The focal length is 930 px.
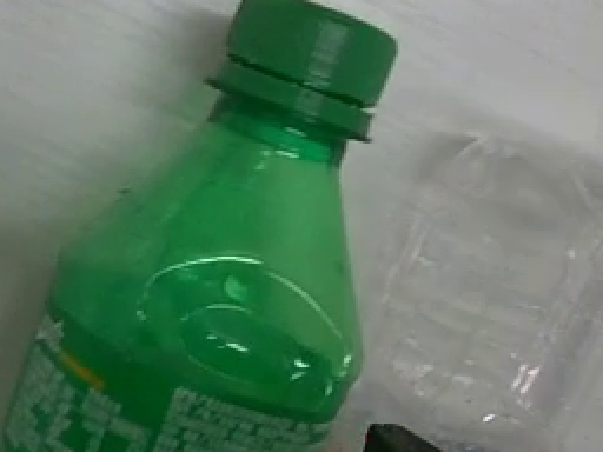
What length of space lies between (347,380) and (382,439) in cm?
2.8

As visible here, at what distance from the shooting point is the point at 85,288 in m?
0.157

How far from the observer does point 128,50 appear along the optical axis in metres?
0.190

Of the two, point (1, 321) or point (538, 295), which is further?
point (538, 295)

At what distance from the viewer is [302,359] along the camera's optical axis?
0.158 meters

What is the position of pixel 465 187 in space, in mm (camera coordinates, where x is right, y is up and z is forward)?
(36, 8, 220)

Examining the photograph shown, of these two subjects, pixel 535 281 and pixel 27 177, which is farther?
pixel 535 281

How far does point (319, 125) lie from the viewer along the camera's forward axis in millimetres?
163

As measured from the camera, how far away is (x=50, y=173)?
190 mm

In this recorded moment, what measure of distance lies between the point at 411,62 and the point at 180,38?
50mm

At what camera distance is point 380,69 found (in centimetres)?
16.6

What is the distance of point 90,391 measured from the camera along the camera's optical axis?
5.98 inches

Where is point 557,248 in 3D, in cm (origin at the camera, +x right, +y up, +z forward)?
(5.8, -0.6, 23.0)

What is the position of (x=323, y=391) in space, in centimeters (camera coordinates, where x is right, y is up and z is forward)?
(0.4, -2.9, 16.2)

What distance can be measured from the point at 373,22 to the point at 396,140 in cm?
2.6

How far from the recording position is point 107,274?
157 millimetres

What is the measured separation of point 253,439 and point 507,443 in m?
0.105

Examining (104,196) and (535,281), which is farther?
(535,281)

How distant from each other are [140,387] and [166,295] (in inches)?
0.63

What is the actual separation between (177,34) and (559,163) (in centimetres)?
9.2

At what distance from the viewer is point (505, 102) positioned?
0.713ft
